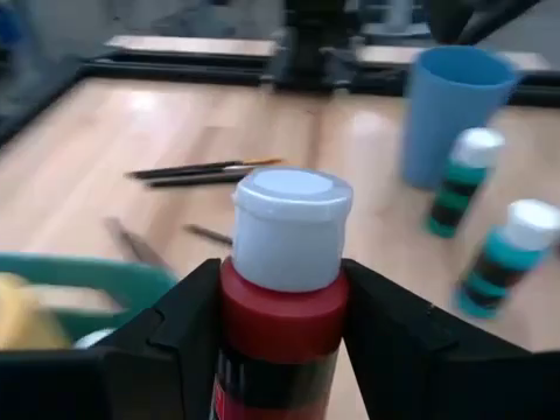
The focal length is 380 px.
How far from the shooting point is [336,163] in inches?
17.45

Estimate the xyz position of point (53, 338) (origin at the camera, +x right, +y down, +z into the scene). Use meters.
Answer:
(-0.106, 0.060, 0.166)

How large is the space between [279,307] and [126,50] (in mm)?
690

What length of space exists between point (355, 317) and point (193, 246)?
27.8 cm

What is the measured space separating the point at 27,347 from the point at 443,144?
0.346 metres

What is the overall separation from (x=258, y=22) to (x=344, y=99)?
2.870 meters

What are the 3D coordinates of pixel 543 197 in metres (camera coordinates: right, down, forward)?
(0.267, -0.012, 0.407)

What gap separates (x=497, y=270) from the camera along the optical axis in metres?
0.267

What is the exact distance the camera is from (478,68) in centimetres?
35.0

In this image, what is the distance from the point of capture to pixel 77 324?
0.210 m

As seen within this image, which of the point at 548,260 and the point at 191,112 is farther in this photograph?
the point at 191,112

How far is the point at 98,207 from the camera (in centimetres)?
38.4

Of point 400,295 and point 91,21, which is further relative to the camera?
point 91,21

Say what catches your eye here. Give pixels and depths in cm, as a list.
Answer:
- red paint bottle [281, 306]: 8.1 cm

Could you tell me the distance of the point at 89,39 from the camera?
2912 millimetres

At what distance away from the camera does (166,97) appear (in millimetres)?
558

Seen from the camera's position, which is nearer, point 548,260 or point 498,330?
point 498,330

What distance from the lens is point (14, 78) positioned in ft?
8.063
